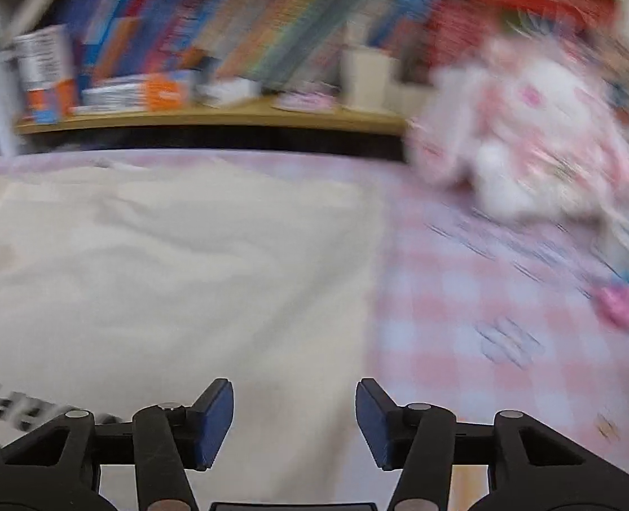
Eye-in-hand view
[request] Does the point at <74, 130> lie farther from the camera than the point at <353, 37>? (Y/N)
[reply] Y
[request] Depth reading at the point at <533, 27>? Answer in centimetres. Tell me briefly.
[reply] The distance from the camera to the point at <533, 27> is 39.2 cm.
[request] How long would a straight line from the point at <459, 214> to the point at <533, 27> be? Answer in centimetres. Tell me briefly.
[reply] Measured point to point, the point at <459, 214> and the point at <533, 27> are 26.3 cm apart.
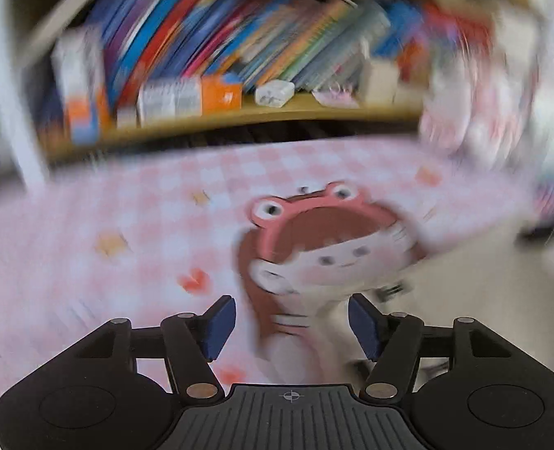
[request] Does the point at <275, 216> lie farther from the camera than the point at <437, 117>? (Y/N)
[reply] N
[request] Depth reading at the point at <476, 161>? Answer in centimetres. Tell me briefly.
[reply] The distance from the camera to the point at <476, 161> is 42.6 cm.
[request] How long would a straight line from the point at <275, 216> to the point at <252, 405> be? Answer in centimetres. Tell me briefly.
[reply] Measured point to point, the point at <275, 216> and the point at <252, 405> are 26.6 cm apart.
